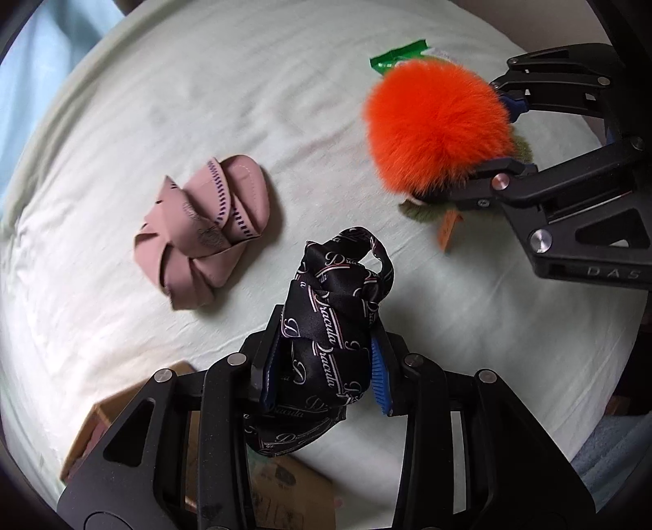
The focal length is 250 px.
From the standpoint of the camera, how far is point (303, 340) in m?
0.083

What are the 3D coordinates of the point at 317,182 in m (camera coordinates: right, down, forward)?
(-0.005, -0.044, 0.158)

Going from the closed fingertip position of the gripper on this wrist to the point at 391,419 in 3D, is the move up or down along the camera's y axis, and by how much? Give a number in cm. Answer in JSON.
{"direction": "down", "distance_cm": 8.3}

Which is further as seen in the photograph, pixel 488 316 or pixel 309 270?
pixel 488 316

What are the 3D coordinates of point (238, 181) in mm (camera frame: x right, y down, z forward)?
(-55, -44, 147)

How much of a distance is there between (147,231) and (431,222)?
0.593 feet

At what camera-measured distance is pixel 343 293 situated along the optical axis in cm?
8.9

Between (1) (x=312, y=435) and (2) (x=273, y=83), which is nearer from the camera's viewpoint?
(1) (x=312, y=435)

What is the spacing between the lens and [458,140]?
7.4 cm

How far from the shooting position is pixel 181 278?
12.8 cm

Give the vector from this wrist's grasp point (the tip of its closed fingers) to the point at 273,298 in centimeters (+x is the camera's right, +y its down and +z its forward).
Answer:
(-3.2, -0.5, 2.2)

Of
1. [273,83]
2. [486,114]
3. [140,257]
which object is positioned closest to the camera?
[486,114]

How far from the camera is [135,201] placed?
0.532 feet

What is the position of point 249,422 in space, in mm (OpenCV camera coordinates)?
(-30, 68, 81)

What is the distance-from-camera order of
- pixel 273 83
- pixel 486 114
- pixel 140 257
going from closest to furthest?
pixel 486 114, pixel 140 257, pixel 273 83

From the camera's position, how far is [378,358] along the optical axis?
8.0cm

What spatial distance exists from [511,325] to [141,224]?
29.6 cm

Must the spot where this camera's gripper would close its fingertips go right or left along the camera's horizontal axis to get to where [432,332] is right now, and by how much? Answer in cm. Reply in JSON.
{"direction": "right", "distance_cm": 7.0}

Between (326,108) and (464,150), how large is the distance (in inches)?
4.81

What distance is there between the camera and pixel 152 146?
0.166 m

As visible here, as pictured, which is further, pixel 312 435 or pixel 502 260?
pixel 502 260

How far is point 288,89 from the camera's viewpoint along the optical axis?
166 millimetres

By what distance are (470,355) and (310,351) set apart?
0.131m

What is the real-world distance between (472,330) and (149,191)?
264 millimetres

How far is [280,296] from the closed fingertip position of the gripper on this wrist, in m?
0.036

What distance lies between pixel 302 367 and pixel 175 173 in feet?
0.553

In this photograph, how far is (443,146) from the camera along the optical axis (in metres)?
0.076
